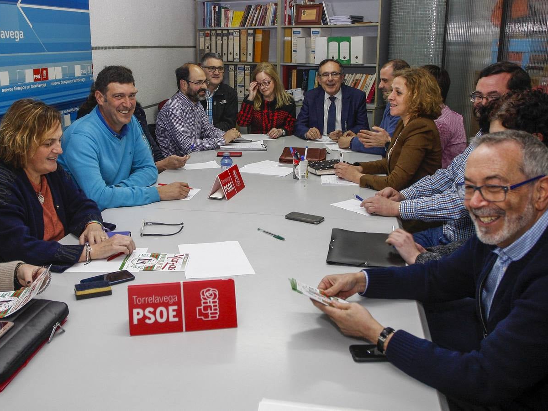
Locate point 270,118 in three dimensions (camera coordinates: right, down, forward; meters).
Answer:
(-0.03, -0.82, 4.77)

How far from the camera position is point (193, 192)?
106 inches

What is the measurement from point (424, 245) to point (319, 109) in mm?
2539

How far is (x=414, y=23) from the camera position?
5.15 m

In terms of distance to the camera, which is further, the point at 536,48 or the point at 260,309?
the point at 536,48

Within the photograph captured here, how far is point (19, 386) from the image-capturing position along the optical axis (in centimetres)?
110

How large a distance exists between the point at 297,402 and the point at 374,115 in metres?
4.75

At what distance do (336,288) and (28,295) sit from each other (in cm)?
83

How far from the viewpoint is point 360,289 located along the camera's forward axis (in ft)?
4.97

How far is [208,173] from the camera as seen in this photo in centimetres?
316

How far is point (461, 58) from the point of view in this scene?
487 centimetres

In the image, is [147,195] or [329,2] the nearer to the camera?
[147,195]

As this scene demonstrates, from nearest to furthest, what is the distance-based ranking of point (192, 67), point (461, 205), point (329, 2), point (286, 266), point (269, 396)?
point (269, 396) → point (286, 266) → point (461, 205) → point (192, 67) → point (329, 2)

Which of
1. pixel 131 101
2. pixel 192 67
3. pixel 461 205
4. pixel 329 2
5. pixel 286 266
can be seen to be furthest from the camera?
pixel 329 2

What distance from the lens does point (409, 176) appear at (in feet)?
9.15

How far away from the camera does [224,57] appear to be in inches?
237

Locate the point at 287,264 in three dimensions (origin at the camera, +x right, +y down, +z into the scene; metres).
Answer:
(0.05, 0.21, 1.76)

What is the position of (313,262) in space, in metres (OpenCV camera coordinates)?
(0.14, 0.20, 1.77)

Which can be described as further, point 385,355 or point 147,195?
point 147,195

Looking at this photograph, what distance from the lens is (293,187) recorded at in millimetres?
2837

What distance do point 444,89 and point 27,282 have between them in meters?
3.31

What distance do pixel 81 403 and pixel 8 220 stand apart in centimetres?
100

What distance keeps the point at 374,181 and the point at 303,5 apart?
3392 mm
